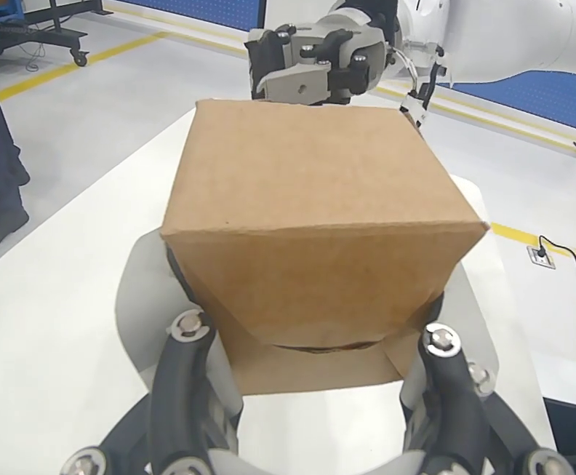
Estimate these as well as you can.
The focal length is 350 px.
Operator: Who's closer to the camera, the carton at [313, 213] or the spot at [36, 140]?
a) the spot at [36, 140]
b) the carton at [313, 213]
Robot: b
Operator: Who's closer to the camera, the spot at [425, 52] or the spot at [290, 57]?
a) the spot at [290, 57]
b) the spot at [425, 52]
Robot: a
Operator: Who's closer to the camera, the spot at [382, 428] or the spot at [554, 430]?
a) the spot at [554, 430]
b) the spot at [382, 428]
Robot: b
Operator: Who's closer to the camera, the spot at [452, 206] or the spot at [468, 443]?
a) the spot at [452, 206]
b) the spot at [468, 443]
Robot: b
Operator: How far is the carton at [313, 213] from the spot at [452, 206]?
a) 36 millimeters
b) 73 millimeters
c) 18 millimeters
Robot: a
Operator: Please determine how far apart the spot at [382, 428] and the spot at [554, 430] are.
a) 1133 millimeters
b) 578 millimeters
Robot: b
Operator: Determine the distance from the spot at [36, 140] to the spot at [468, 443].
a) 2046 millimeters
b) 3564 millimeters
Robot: a
